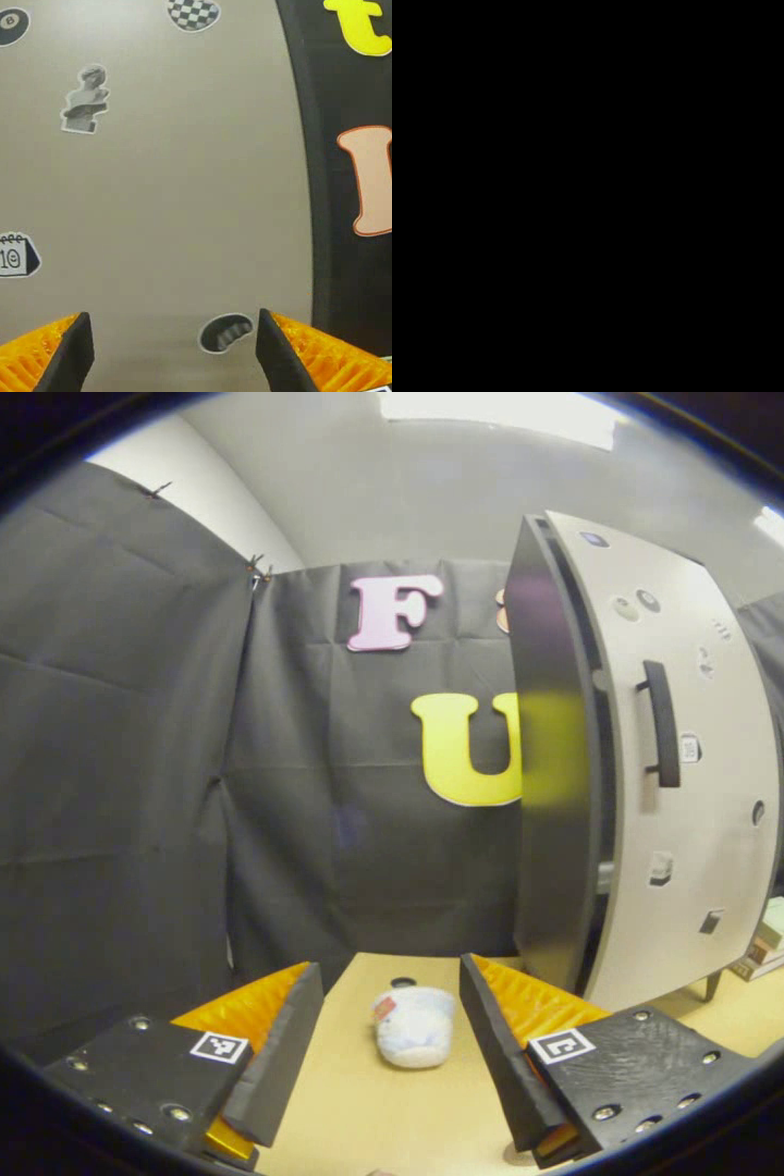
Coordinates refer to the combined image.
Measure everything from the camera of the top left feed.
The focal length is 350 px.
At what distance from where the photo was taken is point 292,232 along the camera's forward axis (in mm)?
265

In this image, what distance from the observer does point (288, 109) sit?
0.872 feet

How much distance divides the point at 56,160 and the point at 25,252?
0.087 metres

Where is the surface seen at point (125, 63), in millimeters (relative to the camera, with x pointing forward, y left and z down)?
(252, 56, -122)

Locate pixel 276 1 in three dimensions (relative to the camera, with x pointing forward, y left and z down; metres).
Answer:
(0.268, -0.081, -0.207)

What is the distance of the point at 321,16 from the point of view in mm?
809

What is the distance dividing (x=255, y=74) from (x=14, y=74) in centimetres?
20.5

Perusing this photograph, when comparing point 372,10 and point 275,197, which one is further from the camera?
point 372,10

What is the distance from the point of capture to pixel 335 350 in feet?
0.348

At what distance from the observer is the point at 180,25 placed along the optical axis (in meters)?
0.258

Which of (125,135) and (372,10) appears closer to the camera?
(125,135)

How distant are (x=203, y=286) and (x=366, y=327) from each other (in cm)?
66.0

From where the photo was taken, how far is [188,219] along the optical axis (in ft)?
0.843

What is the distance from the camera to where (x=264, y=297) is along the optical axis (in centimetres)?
26.2

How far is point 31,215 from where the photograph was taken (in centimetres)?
24.3

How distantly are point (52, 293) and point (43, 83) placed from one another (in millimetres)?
194

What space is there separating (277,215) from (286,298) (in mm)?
79

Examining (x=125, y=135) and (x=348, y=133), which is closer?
(x=125, y=135)

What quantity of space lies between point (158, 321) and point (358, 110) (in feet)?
2.475

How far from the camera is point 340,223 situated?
732 mm

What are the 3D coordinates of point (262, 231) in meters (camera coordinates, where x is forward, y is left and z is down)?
(0.262, -0.052, 0.032)
